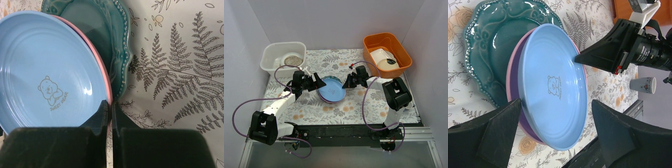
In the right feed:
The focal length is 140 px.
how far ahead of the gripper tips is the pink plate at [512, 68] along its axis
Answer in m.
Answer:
0.040m ahead.
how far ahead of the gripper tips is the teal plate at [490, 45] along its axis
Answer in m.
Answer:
0.094m ahead.
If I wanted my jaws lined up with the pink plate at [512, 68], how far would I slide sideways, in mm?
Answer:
Around 52mm to the left.
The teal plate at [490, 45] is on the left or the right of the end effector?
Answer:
Pretty sure it's left.
